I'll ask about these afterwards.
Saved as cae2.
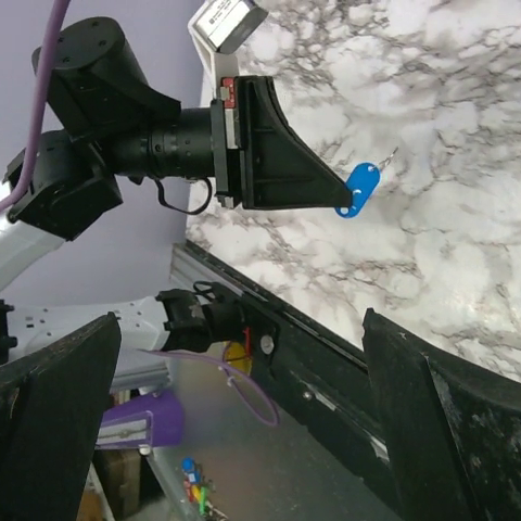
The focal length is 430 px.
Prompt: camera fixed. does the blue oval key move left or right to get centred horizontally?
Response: Left.

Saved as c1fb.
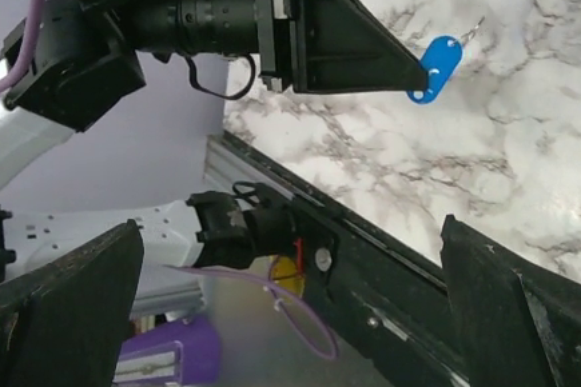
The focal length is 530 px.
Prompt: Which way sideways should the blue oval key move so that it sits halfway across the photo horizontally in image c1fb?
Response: Left.

